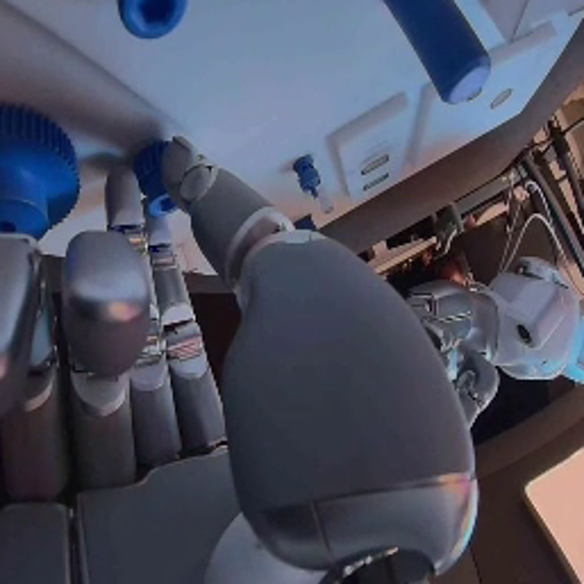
Question: Which one's further back, the point at (160,94) or the point at (305,64)? Answer in JSON.
Answer: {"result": "point at (305,64)"}

Question: From this vantage point, how far off is the point at (223,42) (millimeters)? A rough figure will do. Answer in JSON.
Answer: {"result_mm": 74}

Question: Let me know the depth of the point at (123,105). I need it in millimeters. A rough figure will do. Answer in JSON.
Answer: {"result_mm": 86}

